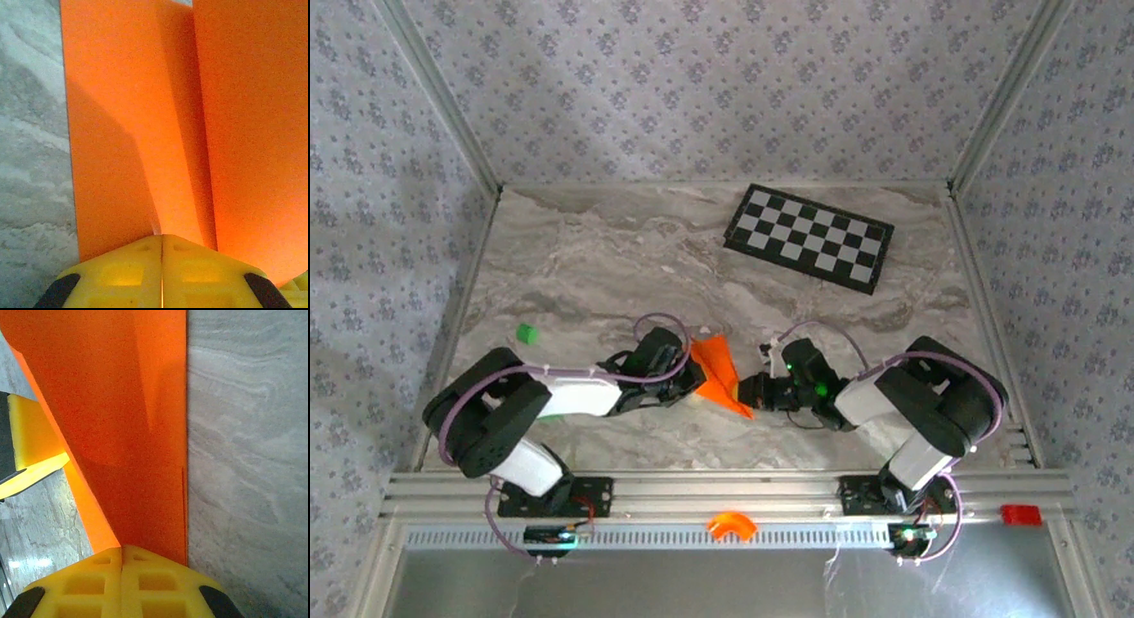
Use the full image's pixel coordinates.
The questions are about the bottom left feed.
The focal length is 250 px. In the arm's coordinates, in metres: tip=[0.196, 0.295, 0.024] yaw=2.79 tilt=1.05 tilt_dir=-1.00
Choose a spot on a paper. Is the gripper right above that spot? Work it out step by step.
Paper: at (124, 419)
Going straight down, the gripper lands at: (142, 554)
Offset right in the image: about 0.005 m, after correcting for the viewing angle (in raw pixels, the point is left of the landing spot)
Offset up in the image: about 0.052 m
Image right, in the arm's axes = (cos(yaw), sin(yaw)) = (cos(2.79), sin(2.79)) = (-0.939, 0.344)
Image up, in the arm's axes = (-sin(yaw), cos(yaw)) = (-0.344, -0.939)
Move = offset right * image right + offset up * image up = 0.005 * (-0.939, 0.344) + 0.052 * (-0.344, -0.939) = (-0.023, -0.047) m
New position = tip + move = (0.196, 0.295) + (-0.023, -0.047) = (0.173, 0.248) m
Distance to move = sqrt((-0.023)^2 + (-0.047)^2) = 0.052 m
Lined up (within 0.02 m)? 0.052 >= 0.02, so no
